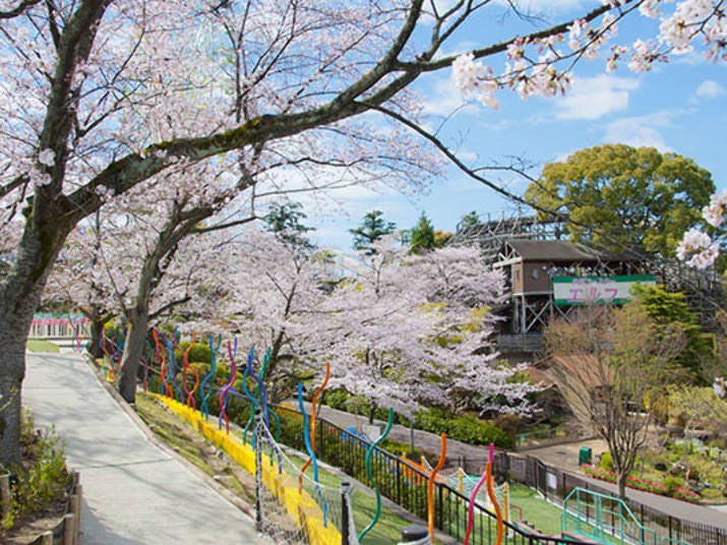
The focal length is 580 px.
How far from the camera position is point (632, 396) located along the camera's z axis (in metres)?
17.6

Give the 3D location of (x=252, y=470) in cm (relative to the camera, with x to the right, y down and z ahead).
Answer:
(-149, 267, 782)

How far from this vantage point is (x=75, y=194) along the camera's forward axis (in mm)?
5390

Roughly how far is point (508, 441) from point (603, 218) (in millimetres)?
15257

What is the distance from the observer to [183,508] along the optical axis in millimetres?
6040

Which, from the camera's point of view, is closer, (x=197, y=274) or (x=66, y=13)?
(x=66, y=13)

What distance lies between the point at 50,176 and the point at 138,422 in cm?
548

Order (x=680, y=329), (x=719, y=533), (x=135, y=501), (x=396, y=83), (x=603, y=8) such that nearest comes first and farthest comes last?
1. (x=603, y=8)
2. (x=396, y=83)
3. (x=135, y=501)
4. (x=719, y=533)
5. (x=680, y=329)

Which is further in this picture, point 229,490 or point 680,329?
point 680,329

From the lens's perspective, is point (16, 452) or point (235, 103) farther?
point (235, 103)

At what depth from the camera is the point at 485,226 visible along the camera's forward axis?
47723 millimetres

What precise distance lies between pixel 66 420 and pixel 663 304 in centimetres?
2499

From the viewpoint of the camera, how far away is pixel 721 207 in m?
3.69

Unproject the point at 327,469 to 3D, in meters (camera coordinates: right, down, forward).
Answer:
(-0.57, 3.15, 9.29)

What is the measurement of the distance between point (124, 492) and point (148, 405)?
700 cm

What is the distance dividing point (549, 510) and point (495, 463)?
2479mm

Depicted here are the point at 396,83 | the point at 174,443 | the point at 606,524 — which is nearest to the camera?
the point at 396,83

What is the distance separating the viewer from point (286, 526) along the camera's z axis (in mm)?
5729

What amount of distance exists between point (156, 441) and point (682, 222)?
33.8 m

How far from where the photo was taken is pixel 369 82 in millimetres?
4570

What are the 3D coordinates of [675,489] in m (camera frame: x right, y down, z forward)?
(9.39, 6.53, 17.43)

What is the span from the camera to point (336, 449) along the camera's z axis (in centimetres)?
1050

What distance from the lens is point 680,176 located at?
115 ft
